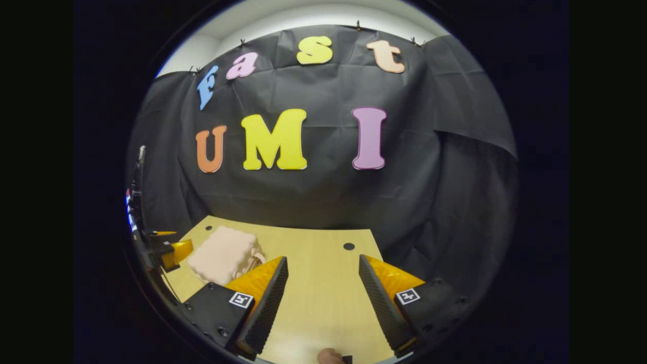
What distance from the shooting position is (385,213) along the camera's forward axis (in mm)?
840

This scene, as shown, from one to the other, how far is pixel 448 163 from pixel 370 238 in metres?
0.629

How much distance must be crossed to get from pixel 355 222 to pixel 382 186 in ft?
0.842

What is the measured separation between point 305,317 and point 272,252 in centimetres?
39.0

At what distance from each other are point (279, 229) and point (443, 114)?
1.142 metres

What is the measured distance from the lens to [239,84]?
2.291ft

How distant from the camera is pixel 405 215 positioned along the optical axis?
2.747 feet

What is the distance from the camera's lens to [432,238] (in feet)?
2.673

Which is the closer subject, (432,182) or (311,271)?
(311,271)

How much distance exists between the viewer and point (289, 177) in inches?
31.49

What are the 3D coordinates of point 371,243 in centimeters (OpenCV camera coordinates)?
(24.1, 34.3, 77.5)

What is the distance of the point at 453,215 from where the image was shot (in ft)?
2.272

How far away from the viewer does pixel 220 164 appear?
32.26 inches

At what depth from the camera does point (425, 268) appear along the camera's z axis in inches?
32.08

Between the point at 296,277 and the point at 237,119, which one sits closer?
the point at 296,277

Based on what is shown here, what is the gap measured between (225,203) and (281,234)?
387 millimetres

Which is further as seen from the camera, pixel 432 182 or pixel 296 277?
pixel 432 182

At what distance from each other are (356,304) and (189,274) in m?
0.664

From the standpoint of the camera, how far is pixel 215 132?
771 mm

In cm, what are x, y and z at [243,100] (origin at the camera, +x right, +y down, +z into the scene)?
(-41.1, -49.6, 72.8)

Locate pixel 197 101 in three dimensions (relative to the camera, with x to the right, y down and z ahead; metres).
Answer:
(-0.783, -0.611, 0.732)
